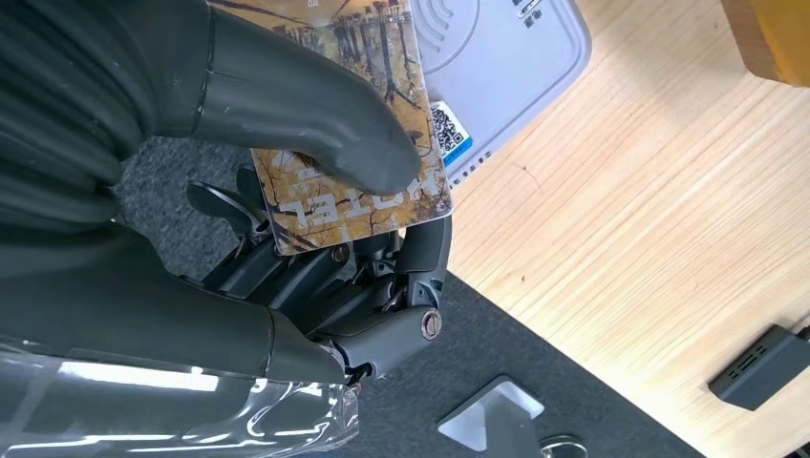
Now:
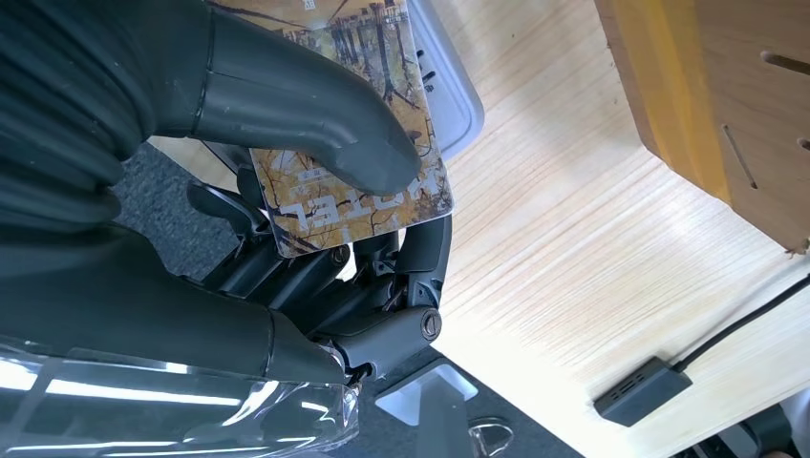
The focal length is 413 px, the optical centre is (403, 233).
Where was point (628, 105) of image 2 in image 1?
[731, 27]
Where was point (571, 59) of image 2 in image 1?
out of view
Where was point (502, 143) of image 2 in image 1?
[597, 87]
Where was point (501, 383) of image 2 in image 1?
[606, 367]
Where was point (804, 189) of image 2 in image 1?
out of view
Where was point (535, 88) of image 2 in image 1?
[629, 20]
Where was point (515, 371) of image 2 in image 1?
[620, 353]
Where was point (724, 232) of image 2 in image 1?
out of view
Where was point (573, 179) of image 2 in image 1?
[674, 121]
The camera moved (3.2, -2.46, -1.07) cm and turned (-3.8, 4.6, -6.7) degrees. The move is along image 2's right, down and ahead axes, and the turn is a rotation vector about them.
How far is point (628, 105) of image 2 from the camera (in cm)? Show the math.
Same point in image 1: (731, 27)
Lens distortion: small
Corrected for the turn = (731, 27) rotated by (3.8, -4.6, 6.7) degrees = (711, 43)
Disparity in x = 711 - 628 = 83 px
Pixels from centre = 711 - 403 = 308 px
Depth = (focal length · move right - pixels from centre · move ahead) / disparity = (413 · 3.2 - 308 · (-1.07)) / 83 = (1321.6 - (-329.56)) / 83 = 1651.16 / 83 = 19.9 cm
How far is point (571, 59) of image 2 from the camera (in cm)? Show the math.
Same point in image 1: out of view, so can't triangulate
Depth by eye ≈ 17.6 cm
